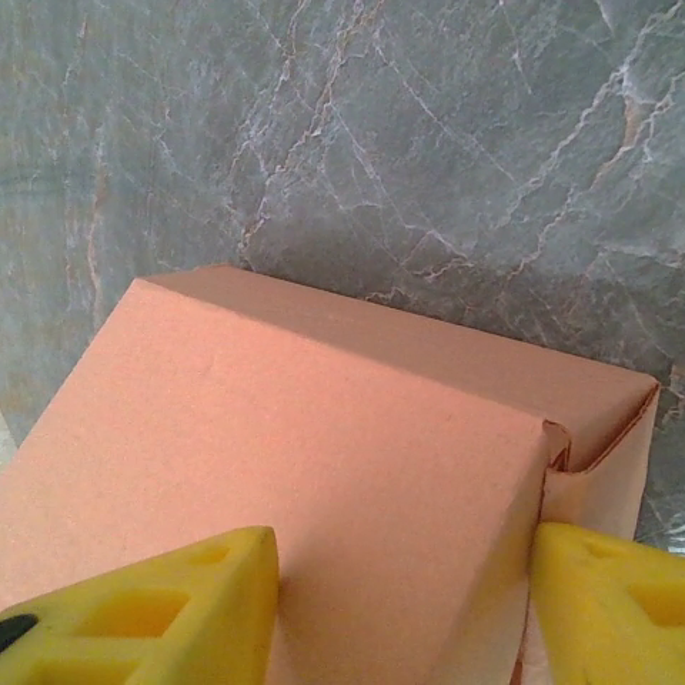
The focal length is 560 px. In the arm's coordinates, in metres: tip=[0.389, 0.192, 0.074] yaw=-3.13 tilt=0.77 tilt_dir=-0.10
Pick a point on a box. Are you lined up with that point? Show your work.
Box: at (340, 428)
Where the gripper would land if lowered straight down: (404, 547)
Offset right in the image: about -0.019 m
Offset up in the image: about 0.013 m
Image right, in the arm's axes = (cos(yaw), sin(yaw)) = (cos(-3.13), sin(-3.13)) = (-1.000, -0.012)
Image up, in the arm's axes = (-sin(yaw), cos(yaw)) = (0.012, -1.000)
Move = offset right * image right + offset up * image up = -0.019 * (-1.000, -0.012) + 0.013 * (0.012, -1.000) = (0.019, -0.013) m
New position = tip + move = (0.389, 0.192) + (0.019, -0.013) = (0.408, 0.179) m
Length of the move = sqrt(0.019^2 + (-0.013)^2) = 0.023 m
Lined up (within 0.02 m)? 0.023 >= 0.02, so no
